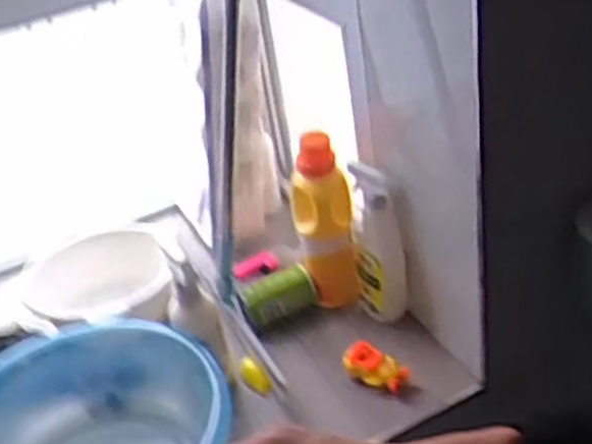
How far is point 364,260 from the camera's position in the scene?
3.931ft

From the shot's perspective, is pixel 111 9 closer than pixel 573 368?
No

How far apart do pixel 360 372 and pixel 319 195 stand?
26.4 centimetres

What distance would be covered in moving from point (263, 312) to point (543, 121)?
50.2cm

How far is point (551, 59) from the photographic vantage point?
1083mm

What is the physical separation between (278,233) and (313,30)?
42.2 centimetres

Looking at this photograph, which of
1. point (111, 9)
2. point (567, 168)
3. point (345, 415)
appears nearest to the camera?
point (345, 415)

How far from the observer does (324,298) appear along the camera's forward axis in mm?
1294

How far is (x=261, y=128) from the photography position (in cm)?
142.1

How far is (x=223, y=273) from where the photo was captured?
1312 mm

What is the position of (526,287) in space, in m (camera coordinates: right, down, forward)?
(0.319, 0.091, 1.120)

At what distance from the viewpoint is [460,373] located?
3.697ft

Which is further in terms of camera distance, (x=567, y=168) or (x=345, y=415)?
(x=567, y=168)

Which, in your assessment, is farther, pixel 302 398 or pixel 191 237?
pixel 191 237

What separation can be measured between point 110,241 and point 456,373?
642 millimetres

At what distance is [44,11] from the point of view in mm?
1340

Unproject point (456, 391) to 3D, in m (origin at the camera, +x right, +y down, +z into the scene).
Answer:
(0.222, 0.234, 1.116)

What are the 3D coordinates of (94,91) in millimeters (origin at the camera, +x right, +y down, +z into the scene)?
(-360, -234, 1473)

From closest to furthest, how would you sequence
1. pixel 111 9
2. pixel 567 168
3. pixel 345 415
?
pixel 345 415
pixel 567 168
pixel 111 9

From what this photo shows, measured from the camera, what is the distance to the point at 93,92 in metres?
1.474

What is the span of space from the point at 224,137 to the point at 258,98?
0.101m

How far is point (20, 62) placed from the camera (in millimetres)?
1390

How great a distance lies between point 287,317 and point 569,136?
501 mm
